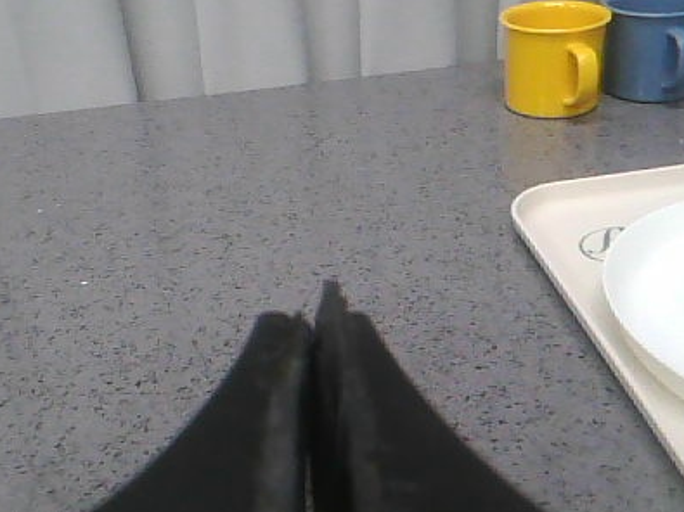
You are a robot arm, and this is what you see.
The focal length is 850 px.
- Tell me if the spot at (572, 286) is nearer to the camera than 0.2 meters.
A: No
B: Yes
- A
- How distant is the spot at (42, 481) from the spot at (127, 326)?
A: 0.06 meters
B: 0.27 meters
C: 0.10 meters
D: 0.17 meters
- C
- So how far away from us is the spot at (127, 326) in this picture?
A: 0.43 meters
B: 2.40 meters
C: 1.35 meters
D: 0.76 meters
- A
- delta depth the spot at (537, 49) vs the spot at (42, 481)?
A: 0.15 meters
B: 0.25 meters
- B
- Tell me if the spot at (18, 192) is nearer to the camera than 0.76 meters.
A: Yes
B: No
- A
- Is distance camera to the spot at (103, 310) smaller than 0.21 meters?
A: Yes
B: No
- B
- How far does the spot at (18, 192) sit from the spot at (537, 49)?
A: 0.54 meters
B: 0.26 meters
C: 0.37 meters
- C
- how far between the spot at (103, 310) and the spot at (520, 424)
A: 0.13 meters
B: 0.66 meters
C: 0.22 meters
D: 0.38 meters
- C
